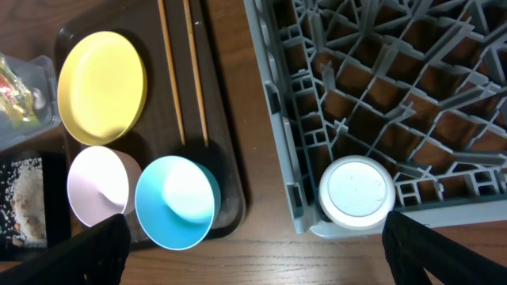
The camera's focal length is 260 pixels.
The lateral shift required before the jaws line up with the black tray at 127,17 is 20.5 cm to the left.
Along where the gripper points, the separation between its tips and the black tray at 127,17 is 39.1 cm.
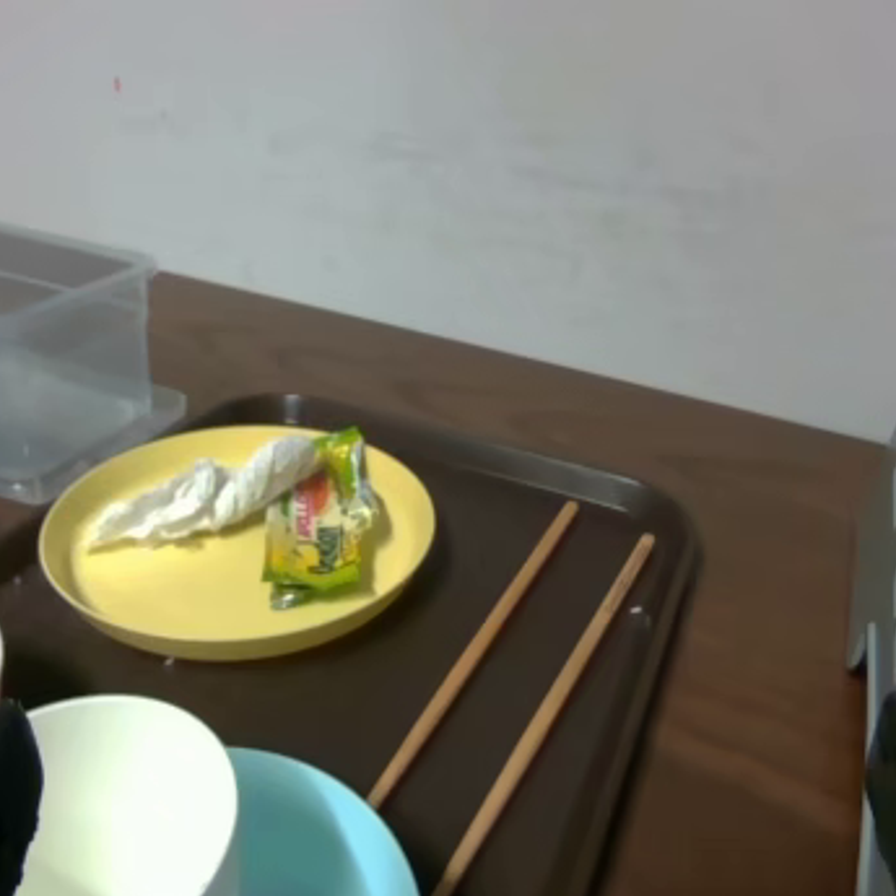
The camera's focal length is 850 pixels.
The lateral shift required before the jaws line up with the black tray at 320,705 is 4.7 cm to the left.
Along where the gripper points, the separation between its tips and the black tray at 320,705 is 19.0 cm.
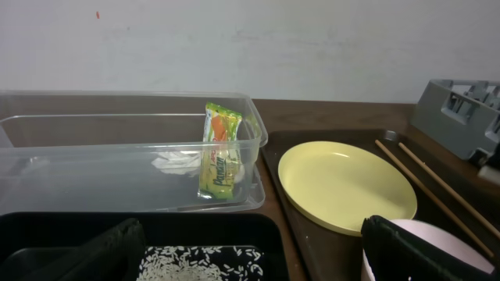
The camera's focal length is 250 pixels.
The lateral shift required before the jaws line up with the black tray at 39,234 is 20.3 cm to the left.
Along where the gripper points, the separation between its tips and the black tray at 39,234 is 10.5 cm.
